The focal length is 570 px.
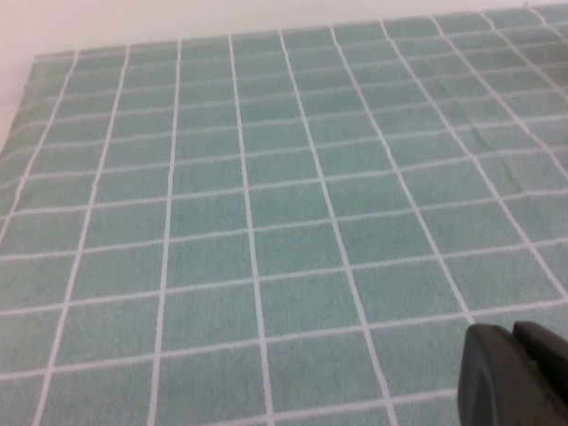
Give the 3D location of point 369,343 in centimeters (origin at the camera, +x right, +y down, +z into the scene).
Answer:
(4.0, 6.1, 26.4)

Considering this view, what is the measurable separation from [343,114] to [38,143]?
231 mm

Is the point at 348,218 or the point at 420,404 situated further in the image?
the point at 348,218

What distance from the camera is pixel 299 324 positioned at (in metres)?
0.275

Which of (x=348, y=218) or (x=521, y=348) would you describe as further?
(x=348, y=218)

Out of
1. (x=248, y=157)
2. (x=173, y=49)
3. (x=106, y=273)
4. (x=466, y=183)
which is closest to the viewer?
(x=106, y=273)

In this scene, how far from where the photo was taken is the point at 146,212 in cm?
35.6

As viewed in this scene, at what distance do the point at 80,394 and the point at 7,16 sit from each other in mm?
445

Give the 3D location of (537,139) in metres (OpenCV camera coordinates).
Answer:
(0.172, -0.050, 0.387)

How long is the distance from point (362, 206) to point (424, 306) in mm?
85

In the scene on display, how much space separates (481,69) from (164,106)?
0.870 feet

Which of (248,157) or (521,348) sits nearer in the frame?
(521,348)

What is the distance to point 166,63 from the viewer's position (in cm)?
53.7

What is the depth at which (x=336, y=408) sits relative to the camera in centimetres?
23.9

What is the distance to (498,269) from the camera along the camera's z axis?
294 mm

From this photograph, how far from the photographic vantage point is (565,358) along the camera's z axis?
3.76 inches

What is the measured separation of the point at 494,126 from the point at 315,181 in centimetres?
14.0

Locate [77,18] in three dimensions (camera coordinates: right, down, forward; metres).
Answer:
(-0.202, -0.190, 0.565)

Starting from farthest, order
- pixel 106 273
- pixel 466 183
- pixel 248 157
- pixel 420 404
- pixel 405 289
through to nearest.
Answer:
1. pixel 248 157
2. pixel 466 183
3. pixel 106 273
4. pixel 405 289
5. pixel 420 404

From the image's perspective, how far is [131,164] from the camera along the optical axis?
15.80 inches

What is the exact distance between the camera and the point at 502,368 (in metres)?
0.092

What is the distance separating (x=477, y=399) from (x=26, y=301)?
0.862 ft

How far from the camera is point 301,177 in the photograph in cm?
37.5
